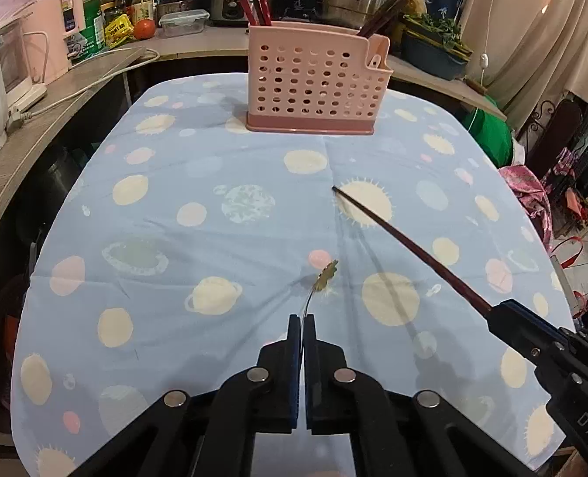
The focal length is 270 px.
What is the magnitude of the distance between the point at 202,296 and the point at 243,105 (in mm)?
317

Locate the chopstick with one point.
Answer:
(416, 250)

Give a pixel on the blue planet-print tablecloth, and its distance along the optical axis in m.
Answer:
(170, 231), 0.231 m

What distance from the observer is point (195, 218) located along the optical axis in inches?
9.57

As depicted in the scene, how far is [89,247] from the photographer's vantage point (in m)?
0.21

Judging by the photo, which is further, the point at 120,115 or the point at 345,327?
the point at 120,115

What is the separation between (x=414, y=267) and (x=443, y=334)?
0.228ft

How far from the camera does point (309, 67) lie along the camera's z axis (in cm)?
27.2

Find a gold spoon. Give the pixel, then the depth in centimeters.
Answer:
(323, 280), 21.7 centimeters

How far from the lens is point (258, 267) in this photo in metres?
0.22

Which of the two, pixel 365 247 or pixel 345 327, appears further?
pixel 365 247

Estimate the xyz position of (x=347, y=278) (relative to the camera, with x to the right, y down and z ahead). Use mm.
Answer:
(45, 34, 224)

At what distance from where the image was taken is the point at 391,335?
19.6cm

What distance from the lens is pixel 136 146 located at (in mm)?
303

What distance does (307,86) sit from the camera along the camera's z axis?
293 millimetres

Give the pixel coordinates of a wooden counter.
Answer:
(18, 152)

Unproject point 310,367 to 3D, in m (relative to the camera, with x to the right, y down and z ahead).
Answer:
(0.005, 0.043, 0.083)

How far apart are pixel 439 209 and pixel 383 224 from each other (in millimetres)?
90

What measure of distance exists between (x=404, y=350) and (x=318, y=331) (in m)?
0.07

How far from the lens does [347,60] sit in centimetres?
26.7

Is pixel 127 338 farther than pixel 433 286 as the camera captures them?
No
